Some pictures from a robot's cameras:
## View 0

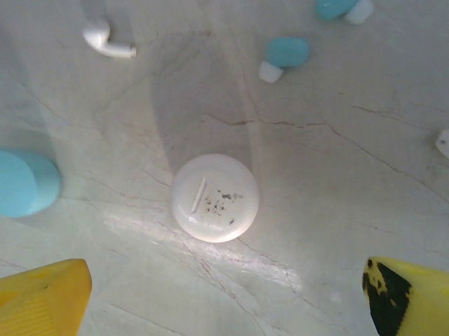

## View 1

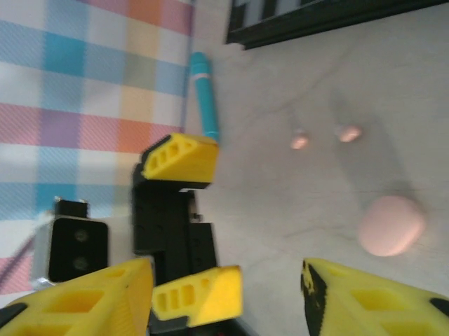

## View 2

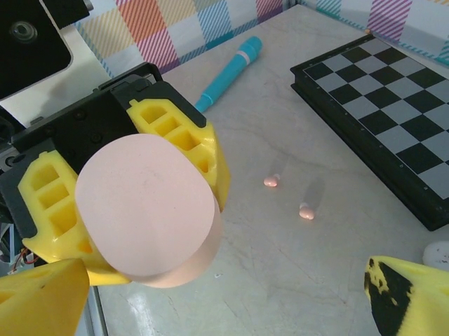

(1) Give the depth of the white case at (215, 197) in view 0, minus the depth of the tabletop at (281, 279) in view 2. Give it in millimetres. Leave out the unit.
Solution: -210
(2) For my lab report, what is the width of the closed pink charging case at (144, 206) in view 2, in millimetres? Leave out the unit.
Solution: 40
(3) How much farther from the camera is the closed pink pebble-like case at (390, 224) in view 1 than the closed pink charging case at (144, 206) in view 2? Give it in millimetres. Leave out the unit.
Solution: 177
